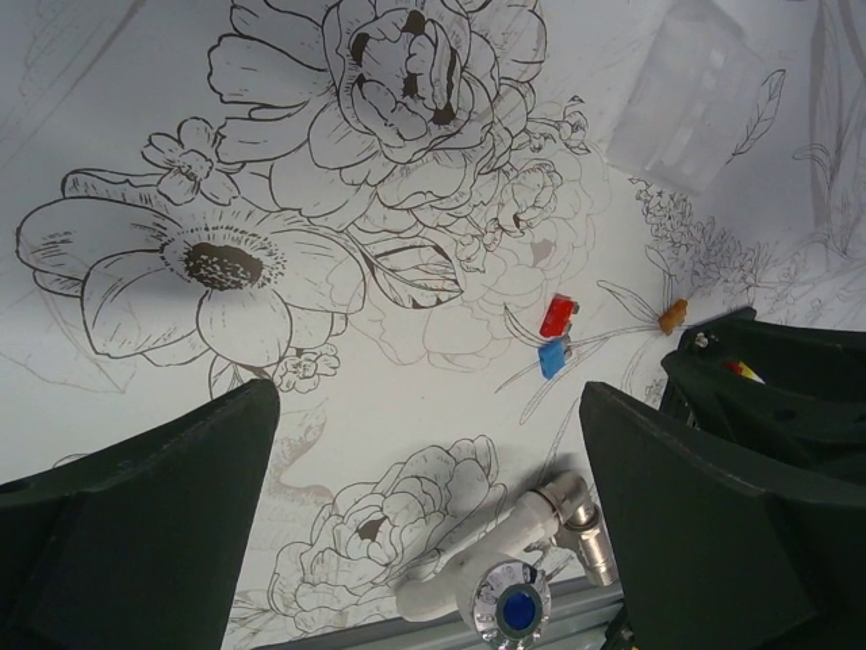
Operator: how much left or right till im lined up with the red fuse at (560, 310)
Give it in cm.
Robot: right: 6.6
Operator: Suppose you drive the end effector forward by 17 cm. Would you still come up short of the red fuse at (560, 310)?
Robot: no
